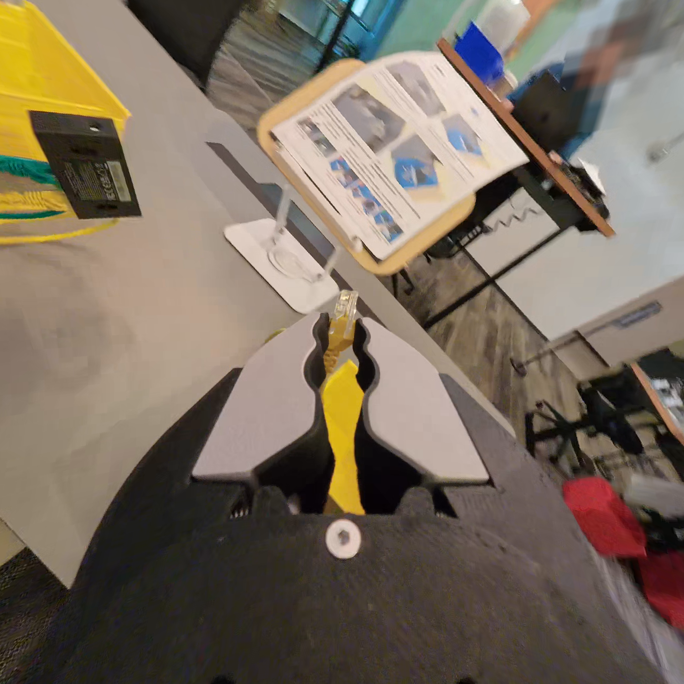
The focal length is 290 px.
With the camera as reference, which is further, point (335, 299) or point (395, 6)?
point (395, 6)

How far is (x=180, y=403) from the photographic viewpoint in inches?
13.41

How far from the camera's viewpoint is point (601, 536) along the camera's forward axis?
202.8 centimetres

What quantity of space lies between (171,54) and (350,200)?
1.157m

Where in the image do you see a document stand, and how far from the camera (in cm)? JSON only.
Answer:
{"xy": [370, 159], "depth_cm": 47.3}

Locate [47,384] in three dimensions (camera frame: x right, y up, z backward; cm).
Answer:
(-28.8, -4.2, -28.0)

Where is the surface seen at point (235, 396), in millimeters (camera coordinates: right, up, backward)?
(-31, -16, -82)

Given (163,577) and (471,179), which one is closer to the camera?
(163,577)

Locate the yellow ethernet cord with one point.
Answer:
(335, 346)

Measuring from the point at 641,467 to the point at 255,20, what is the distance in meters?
8.039

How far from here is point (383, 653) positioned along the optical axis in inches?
1.50

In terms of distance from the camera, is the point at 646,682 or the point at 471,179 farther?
the point at 471,179

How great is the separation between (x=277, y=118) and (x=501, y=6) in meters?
1.462

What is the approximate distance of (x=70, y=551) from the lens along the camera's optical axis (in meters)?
0.234

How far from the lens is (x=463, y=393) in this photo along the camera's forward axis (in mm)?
85

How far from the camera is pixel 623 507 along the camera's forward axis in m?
2.096

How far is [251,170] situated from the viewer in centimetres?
70.9

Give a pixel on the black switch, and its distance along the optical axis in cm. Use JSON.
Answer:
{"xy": [85, 162], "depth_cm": 22.7}

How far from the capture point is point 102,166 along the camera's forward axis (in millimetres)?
236

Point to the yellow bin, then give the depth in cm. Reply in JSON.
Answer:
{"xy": [44, 74], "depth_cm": 43.6}

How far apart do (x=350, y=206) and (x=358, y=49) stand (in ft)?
20.718
